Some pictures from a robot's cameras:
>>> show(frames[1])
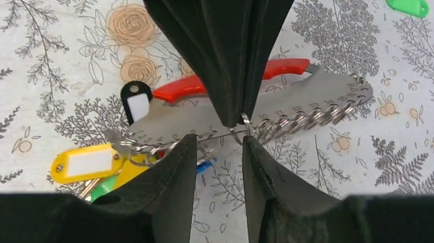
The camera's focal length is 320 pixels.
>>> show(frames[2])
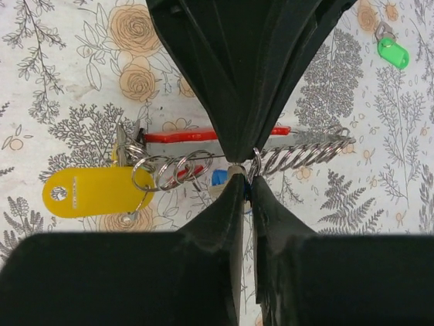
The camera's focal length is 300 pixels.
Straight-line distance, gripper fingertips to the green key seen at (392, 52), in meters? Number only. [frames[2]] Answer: 0.271
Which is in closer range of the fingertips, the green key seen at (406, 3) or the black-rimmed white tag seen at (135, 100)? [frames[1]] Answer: black-rimmed white tag
